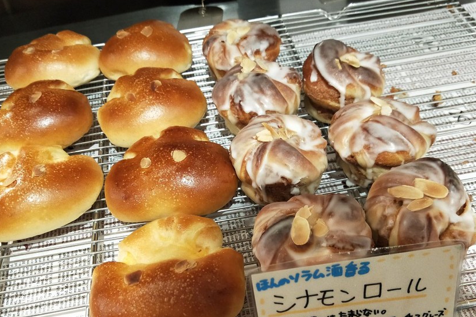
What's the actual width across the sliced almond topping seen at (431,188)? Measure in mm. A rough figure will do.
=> 11 mm
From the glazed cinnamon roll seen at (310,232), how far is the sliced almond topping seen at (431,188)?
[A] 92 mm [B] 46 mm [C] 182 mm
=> A
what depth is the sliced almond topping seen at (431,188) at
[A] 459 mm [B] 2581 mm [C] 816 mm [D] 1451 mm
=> A
